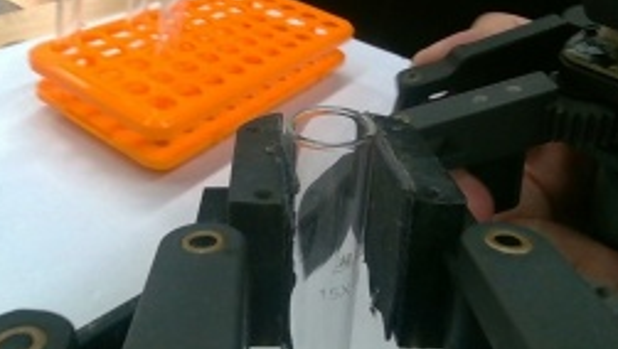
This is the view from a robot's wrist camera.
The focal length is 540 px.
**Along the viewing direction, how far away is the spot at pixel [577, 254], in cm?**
18.4 cm.

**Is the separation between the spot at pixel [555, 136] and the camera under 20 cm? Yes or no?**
Yes.

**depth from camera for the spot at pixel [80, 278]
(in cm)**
25.8 cm.

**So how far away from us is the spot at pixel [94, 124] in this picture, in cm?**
32.7 cm.

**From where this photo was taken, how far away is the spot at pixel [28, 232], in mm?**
274 mm.

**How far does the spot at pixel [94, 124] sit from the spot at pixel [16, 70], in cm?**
12.7 cm.

